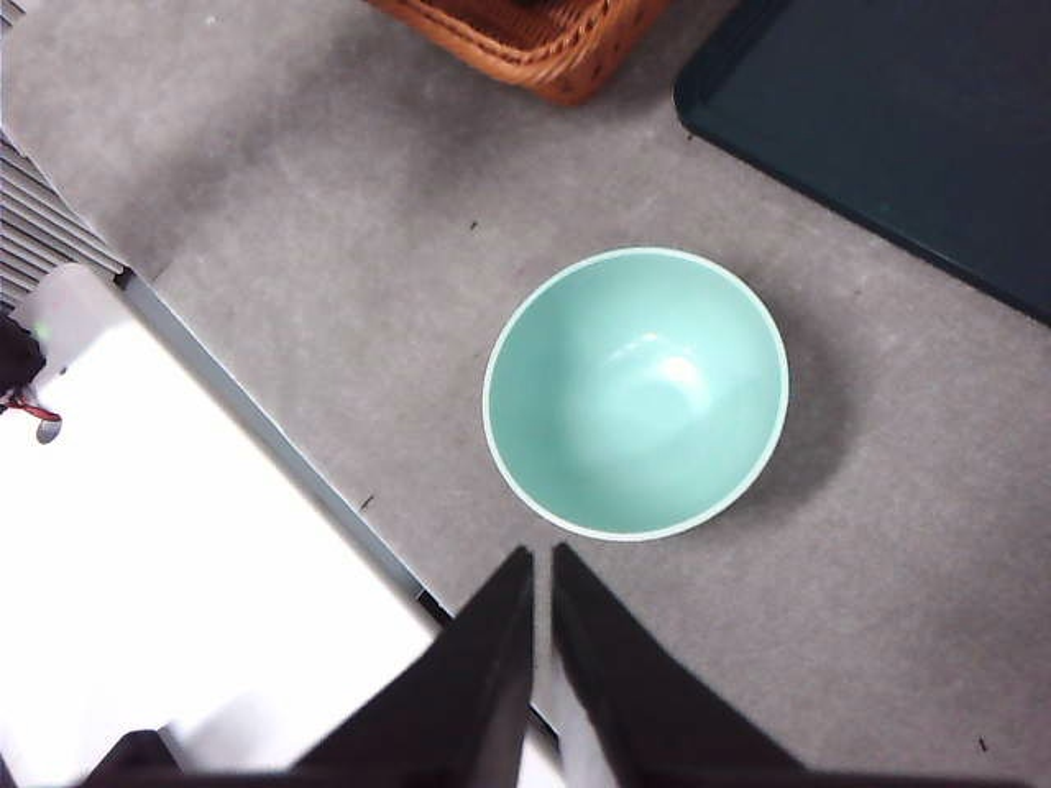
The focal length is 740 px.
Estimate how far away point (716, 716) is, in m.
0.074
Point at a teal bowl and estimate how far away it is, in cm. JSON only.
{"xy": [636, 389], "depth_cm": 34.7}
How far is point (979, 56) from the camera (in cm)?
34.1
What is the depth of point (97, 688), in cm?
38.3
